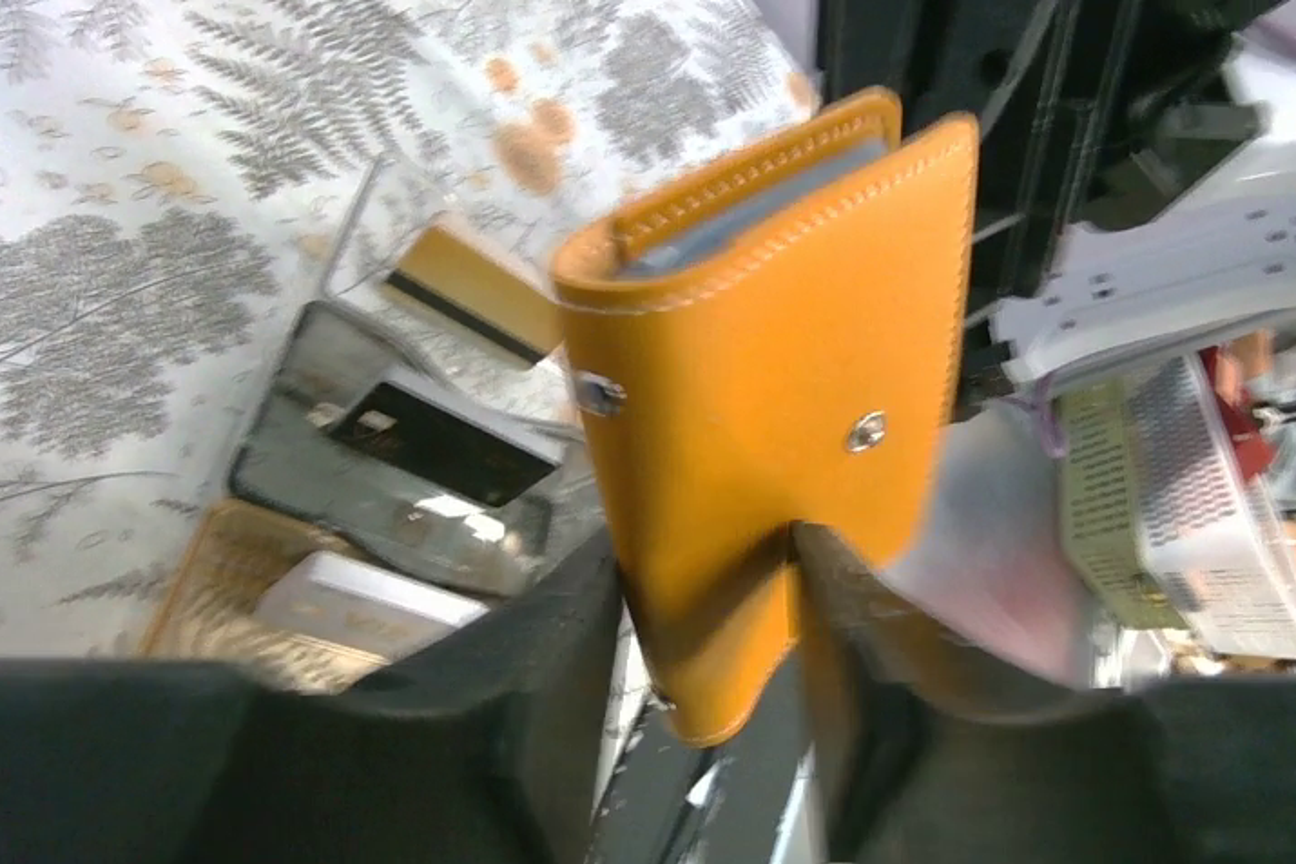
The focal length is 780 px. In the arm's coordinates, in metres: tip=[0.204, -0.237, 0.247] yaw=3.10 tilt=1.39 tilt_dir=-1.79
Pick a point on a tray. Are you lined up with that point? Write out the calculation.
Tray: at (207, 564)
Going straight down, the gripper lands at: (713, 540)
Gap right in the picture: about -0.044 m
Gap up in the picture: about 0.036 m (measured in the arm's xy plane; from this camera angle, the point appears below the landing spot)
Picture right, in the arm's axes = (cos(yaw), sin(yaw)) = (cos(3.10), sin(3.10)) = (-0.999, 0.042)
Picture up, in the arm's axes = (-sin(yaw), cos(yaw)) = (-0.042, -0.999)
Move = gap right * picture right + gap up * picture up = -0.044 * (-0.999, 0.042) + 0.036 * (-0.042, -0.999) = (0.042, -0.038) m
Goal = tip + move = (0.204, -0.237) + (0.042, -0.038) = (0.246, -0.275) m
Distance to move = sqrt(0.042^2 + (-0.038)^2) = 0.057 m
Lined up (within 0.02 m)? 0.057 >= 0.02, so no
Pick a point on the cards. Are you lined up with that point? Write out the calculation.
Cards: at (477, 296)
Going straight down, the gripper lands at: (713, 540)
Gap right in the picture: about 0.029 m (measured in the arm's xy plane; from this camera angle, the point appears left of the landing spot)
Gap up in the picture: about 0.178 m
Picture right, in the arm's axes = (cos(yaw), sin(yaw)) = (cos(3.10), sin(3.10)) = (-0.999, 0.042)
Picture up, in the arm's axes = (-sin(yaw), cos(yaw)) = (-0.042, -0.999)
Move = gap right * picture right + gap up * picture up = 0.029 * (-0.999, 0.042) + 0.178 * (-0.042, -0.999) = (-0.036, -0.177) m
Goal = tip + move = (0.204, -0.237) + (-0.036, -0.177) = (0.168, -0.414) m
Distance to move = sqrt((-0.036)^2 + (-0.177)^2) = 0.181 m
Lined up (within 0.02 m)? 0.181 >= 0.02, so no
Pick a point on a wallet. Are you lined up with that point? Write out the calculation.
Wallet: at (769, 401)
Going straight down, the gripper lands at: (713, 540)
Gap right in the picture: about -0.021 m (measured in the arm's xy plane; from this camera angle, the point appears right of the landing spot)
Gap up in the picture: about 0.009 m
Picture right, in the arm's axes = (cos(yaw), sin(yaw)) = (cos(3.10), sin(3.10)) = (-0.999, 0.042)
Picture up, in the arm's axes = (-sin(yaw), cos(yaw)) = (-0.042, -0.999)
Move = gap right * picture right + gap up * picture up = -0.021 * (-0.999, 0.042) + 0.009 * (-0.042, -0.999) = (0.021, -0.010) m
Goal = tip + move = (0.204, -0.237) + (0.021, -0.010) = (0.225, -0.247) m
Distance to move = sqrt(0.021^2 + (-0.010)^2) = 0.023 m
Lined up (within 0.02 m)? 0.023 >= 0.02, so no
